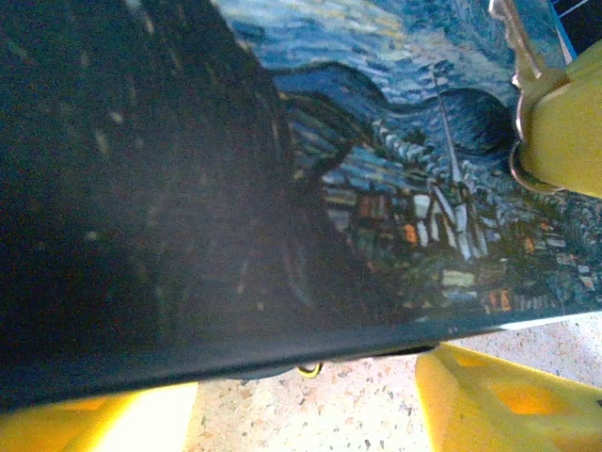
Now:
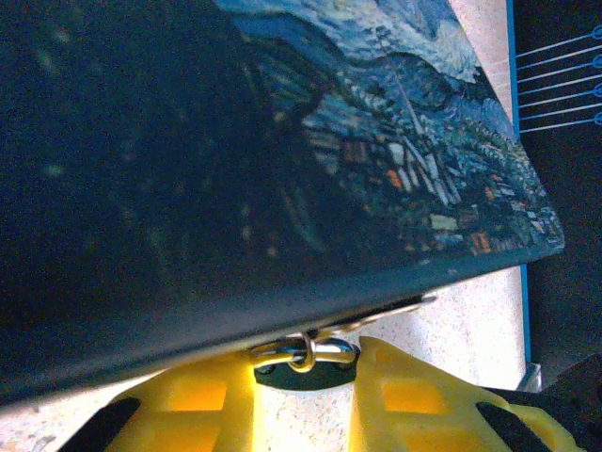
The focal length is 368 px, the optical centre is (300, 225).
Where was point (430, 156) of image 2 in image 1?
moved
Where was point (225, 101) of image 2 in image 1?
moved
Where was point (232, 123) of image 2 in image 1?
moved
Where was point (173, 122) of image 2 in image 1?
moved
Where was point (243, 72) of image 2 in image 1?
moved
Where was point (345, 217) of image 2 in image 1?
moved
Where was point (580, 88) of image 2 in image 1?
out of view
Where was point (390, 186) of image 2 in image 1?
moved
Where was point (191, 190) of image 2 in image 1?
moved
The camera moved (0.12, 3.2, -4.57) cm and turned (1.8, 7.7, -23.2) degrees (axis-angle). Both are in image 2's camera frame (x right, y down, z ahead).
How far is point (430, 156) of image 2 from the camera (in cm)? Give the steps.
Same point in image 1: it moved, so can't triangulate
Depth by eye ~ 7.6 cm
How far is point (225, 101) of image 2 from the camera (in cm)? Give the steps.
Same point in image 1: it moved, so can't triangulate
Depth by eye ~ 5.3 cm
